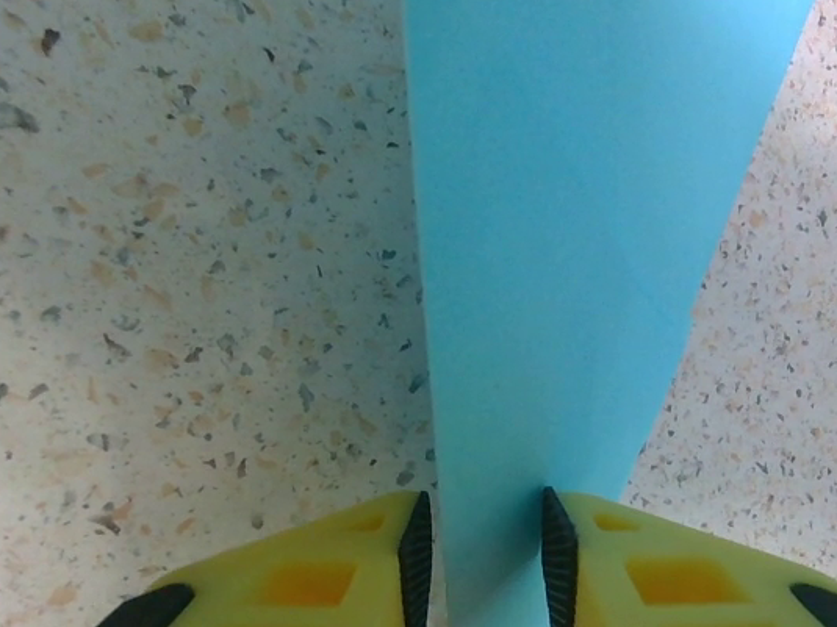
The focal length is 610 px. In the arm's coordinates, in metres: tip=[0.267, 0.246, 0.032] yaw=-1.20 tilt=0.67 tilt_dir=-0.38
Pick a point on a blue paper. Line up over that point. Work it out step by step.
Blue paper: at (599, 55)
Spot straight below the gripper: (449, 498)
Error right in the image ≈ 0.030 m
Error up in the image ≈ 0.081 m
Image right, in the arm's axes = (cos(yaw), sin(yaw)) = (cos(-1.20), sin(-1.20)) = (0.362, -0.932)
Image up, in the arm's axes = (-sin(yaw), cos(yaw)) = (0.932, 0.362)
Move = error right × image right + error up × image up = 0.030 × (0.362, -0.932) + 0.081 × (0.932, 0.362) = (0.086, 0.001) m
Target = tip + move = (0.267, 0.246) + (0.086, 0.001) = (0.353, 0.247) m
Distance to move = √(0.086² + 0.001²) = 0.086 m
Lined up already (within 0.02 m)? 0.086 ≥ 0.02, so no
